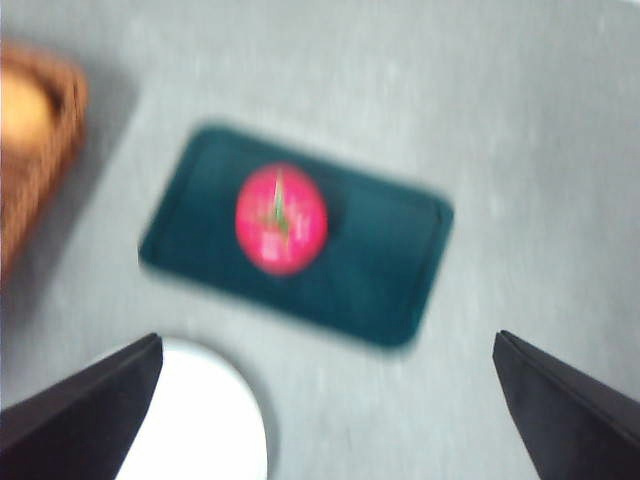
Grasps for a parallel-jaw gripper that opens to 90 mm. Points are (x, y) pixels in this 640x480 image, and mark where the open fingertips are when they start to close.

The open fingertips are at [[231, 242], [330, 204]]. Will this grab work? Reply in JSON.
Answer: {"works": true}

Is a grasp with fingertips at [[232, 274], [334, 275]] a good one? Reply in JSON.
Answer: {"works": false, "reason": "slips"}

